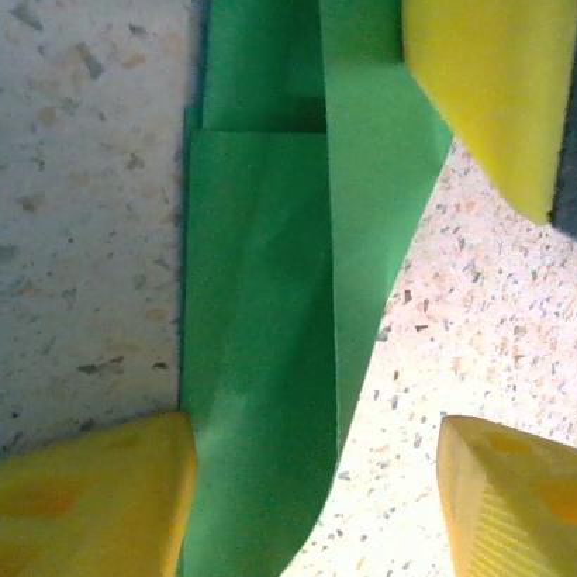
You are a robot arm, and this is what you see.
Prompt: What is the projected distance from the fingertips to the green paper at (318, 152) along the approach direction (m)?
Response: About 0.022 m.

